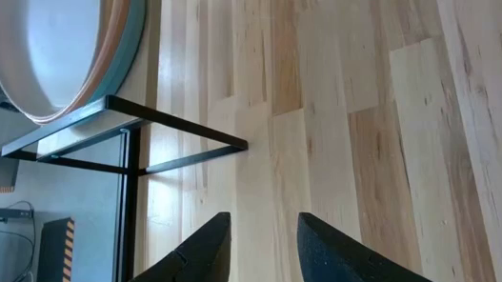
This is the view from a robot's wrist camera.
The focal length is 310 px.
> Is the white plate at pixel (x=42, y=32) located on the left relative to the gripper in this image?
yes
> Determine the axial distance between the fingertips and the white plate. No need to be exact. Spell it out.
twenty-six centimetres
